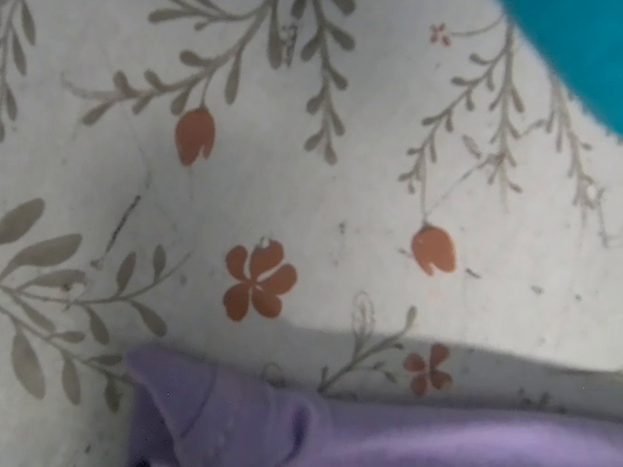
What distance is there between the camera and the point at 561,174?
0.364 feet

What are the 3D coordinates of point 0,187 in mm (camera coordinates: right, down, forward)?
(-59, -8, 71)

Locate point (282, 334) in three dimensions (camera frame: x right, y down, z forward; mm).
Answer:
(-7, 21, 96)

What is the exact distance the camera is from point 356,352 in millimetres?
102

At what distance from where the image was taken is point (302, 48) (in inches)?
3.42

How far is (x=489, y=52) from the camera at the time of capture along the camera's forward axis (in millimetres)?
100

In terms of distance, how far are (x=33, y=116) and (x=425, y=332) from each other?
0.307 feet

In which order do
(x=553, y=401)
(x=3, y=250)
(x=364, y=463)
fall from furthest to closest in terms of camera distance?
1. (x=553, y=401)
2. (x=364, y=463)
3. (x=3, y=250)

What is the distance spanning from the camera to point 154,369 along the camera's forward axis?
3.32 inches

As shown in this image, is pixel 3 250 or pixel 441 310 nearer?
pixel 3 250

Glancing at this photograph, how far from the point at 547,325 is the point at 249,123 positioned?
82 millimetres

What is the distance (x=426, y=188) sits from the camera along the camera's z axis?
0.331 feet

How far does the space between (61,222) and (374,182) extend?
2.55 inches

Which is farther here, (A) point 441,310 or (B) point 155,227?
(A) point 441,310

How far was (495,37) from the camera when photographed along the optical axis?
0.10 metres

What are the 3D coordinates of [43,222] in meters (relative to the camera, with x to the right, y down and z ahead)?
(-0.052, -0.002, 0.075)

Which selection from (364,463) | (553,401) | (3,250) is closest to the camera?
(3,250)

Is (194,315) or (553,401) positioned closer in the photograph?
(194,315)

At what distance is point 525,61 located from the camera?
10.3 centimetres

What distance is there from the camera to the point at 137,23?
0.247ft

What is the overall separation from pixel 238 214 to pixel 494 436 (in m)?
0.07

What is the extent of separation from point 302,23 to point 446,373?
0.08 metres

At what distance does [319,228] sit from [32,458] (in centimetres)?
7.8
